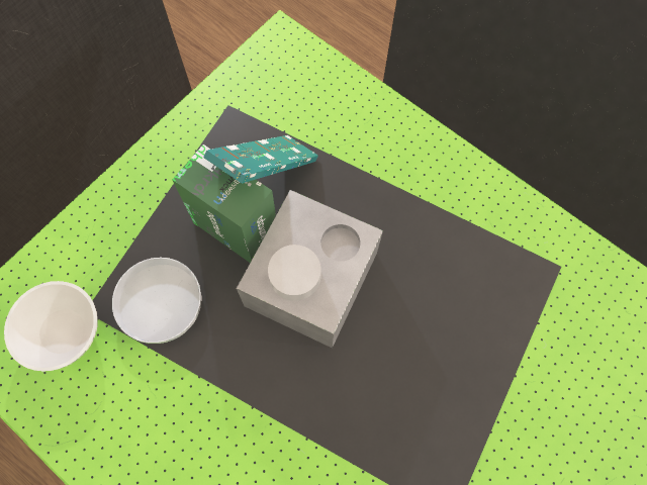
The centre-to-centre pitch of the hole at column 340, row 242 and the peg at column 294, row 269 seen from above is 0.051m.
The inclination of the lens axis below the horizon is 70°.
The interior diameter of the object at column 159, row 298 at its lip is 0.081m.
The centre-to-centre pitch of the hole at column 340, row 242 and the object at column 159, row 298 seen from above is 0.177m.
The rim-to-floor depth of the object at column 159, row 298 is 0.013m.
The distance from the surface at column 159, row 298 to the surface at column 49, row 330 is 0.106m.
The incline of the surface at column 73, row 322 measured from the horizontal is 0°.
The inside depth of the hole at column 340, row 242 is 0.009m.
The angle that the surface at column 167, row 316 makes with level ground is 0°.
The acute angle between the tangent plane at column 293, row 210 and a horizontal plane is 0°.
